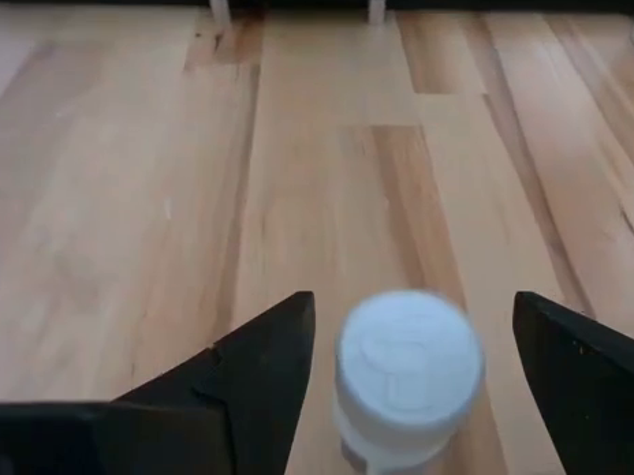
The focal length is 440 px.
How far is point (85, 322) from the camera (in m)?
0.165
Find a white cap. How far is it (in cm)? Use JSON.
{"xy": [410, 359], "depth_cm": 9.6}
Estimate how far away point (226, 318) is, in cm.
17.0
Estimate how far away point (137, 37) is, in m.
0.283
